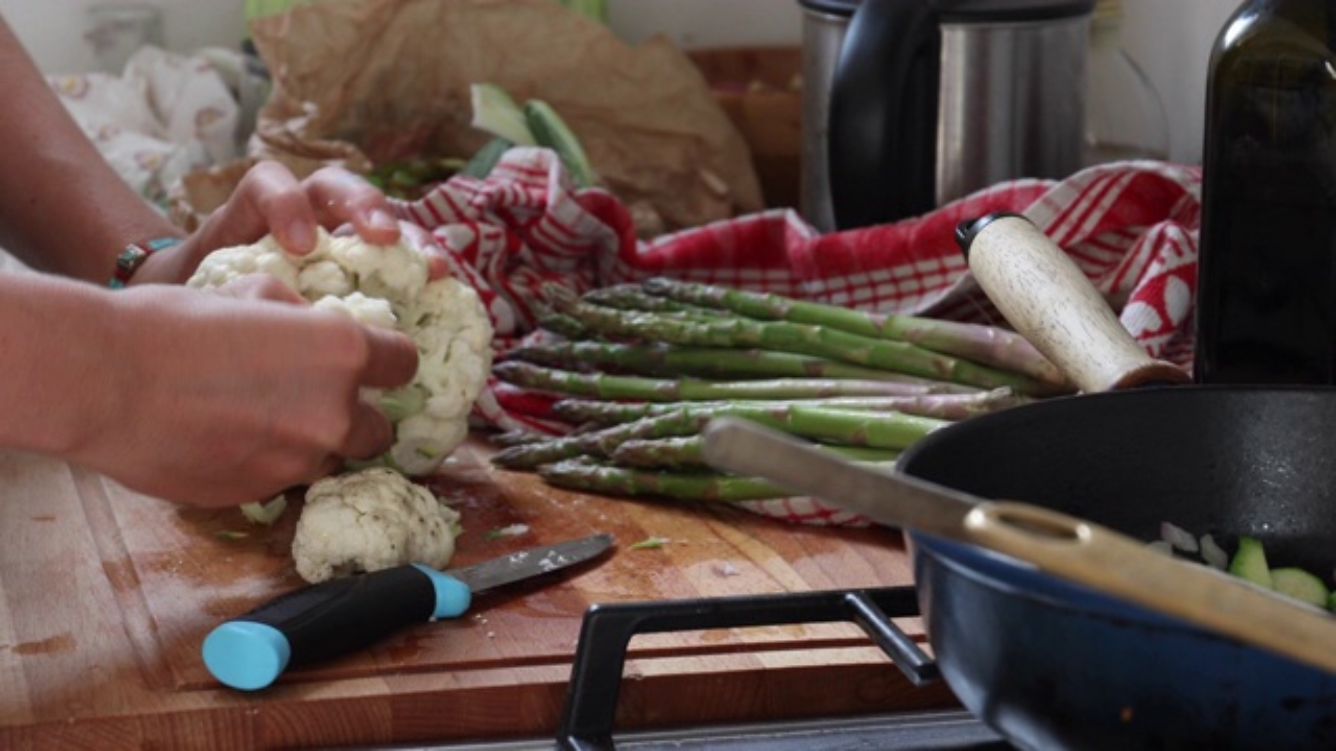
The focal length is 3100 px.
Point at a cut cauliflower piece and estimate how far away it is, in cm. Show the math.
Location: (389, 307)
Edges: (270, 236), (472, 405)
Size in pixels = √((472 − 270)² + (405 − 236)²) = 263 px
Real size ≈ 11.6 cm
Distance from the camera = focal length × real size ÷ size in pixels = 3100 × 11.6 ÷ 263 = 136.7 cm
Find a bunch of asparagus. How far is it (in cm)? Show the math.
Location: (748, 374)
Edges: (502, 378), (1057, 370)
Size in pixels = √((1057 − 502)² + (378 − 370)²) = 555 px
Real size ≈ 25.0 cm
Distance from the camera = focal length × real size ÷ size in pixels = 3100 × 25.0 ÷ 555 = 139.6 cm
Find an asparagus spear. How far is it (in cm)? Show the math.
Location: (794, 343)
Edges: (552, 301), (1053, 389)
Size in pixels = √((1053 − 552)² + (389 − 301)²) = 509 px
Real size ≈ 23.1 cm
Distance from the camera = focal length × real size ÷ size in pixels = 3100 × 23.1 ÷ 509 = 140.7 cm
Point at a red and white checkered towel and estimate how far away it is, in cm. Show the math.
Location: (810, 261)
Edges: (403, 217), (1193, 255)
Size in pixels = √((1193 − 403)² + (255 − 217)²) = 791 px
Real size ≈ 39.6 cm
Distance from the camera = focal length × real size ÷ size in pixels = 3100 × 39.6 ÷ 791 = 155.2 cm
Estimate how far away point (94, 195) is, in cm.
148.8
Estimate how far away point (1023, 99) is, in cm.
160.9
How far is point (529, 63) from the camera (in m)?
1.835
